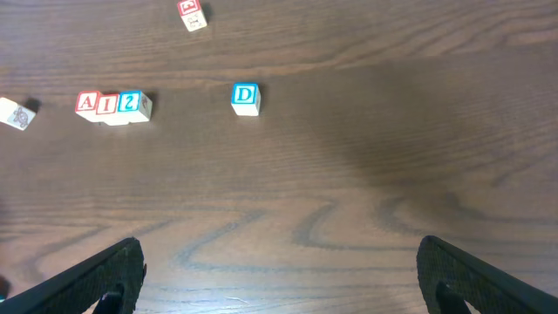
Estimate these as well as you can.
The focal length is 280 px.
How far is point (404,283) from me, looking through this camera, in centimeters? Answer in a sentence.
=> Point (404,283) sits 29 centimeters from the camera.
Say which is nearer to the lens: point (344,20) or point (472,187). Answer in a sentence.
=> Of point (344,20) and point (472,187), the shallower in depth is point (472,187).
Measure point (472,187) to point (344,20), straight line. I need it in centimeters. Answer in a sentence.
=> The straight-line distance between point (472,187) and point (344,20) is 28 centimeters.
